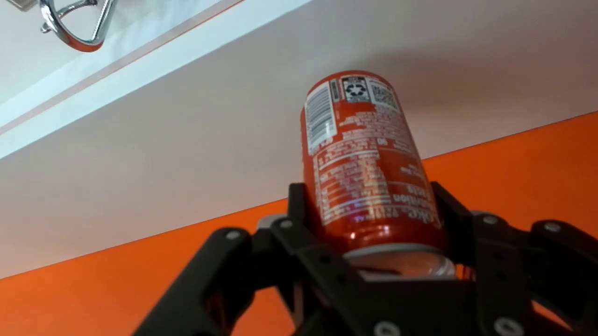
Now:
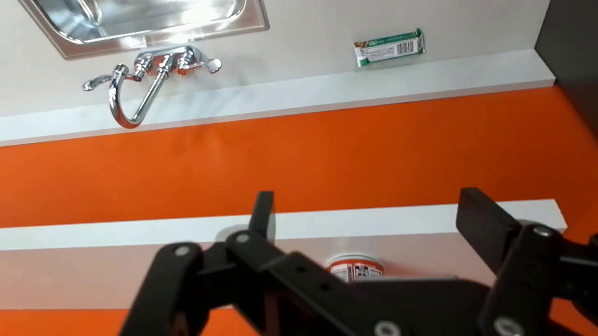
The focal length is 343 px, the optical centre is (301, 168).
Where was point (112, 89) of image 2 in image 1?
[44, 8]
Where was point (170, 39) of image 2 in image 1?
out of view
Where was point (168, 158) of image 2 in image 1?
hidden
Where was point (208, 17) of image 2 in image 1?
out of view
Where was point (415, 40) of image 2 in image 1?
out of view
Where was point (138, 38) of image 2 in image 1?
out of view
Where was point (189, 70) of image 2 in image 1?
out of view
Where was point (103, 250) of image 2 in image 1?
[25, 162]
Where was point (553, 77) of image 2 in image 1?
out of view
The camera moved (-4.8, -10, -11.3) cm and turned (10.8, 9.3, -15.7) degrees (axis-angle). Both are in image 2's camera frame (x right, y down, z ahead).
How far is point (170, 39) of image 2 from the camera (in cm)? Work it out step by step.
In image 1: out of view, so can't triangulate
Depth by eye: about 73.6 cm
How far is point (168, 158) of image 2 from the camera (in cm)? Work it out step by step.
In image 1: hidden, so can't triangulate
Depth by eye: about 71.0 cm
